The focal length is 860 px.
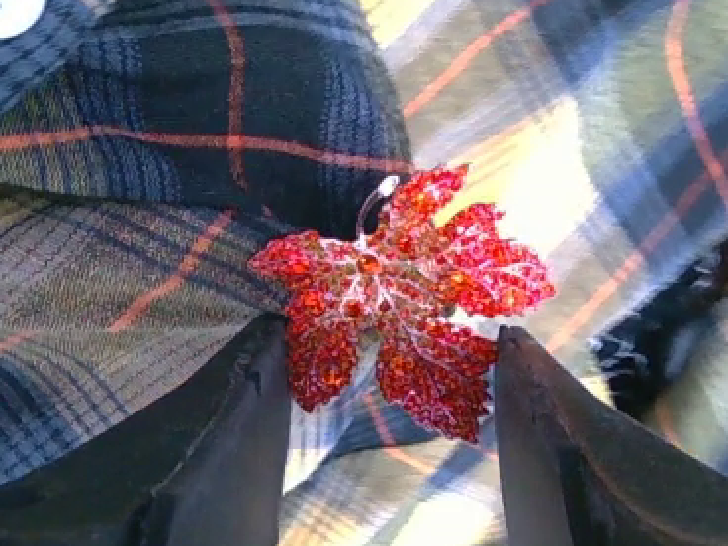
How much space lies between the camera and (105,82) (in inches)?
5.88

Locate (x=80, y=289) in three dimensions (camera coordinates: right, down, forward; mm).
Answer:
(-52, 3, 160)

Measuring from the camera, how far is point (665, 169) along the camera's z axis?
0.259 metres

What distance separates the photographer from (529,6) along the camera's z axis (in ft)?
0.662

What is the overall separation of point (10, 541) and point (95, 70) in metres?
0.118

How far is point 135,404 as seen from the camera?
0.531 ft

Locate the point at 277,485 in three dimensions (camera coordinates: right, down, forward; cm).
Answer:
(-1.3, 3.3, 13.6)

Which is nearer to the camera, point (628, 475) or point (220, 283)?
point (628, 475)

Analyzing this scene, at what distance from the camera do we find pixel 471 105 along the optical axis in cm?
21.3

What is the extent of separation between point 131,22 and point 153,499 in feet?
0.318

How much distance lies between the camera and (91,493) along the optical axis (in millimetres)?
77

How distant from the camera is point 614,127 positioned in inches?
9.52

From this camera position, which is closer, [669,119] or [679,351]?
[669,119]

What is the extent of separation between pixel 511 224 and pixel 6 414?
138 mm

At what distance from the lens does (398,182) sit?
146mm

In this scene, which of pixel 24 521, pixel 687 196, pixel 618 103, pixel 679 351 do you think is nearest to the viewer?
pixel 24 521

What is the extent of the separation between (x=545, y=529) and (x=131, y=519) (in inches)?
1.88

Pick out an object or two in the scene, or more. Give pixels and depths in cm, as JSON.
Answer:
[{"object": "brooch", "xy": [402, 297], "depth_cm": 13.9}, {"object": "garment", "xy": [76, 10], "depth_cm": 12.6}]
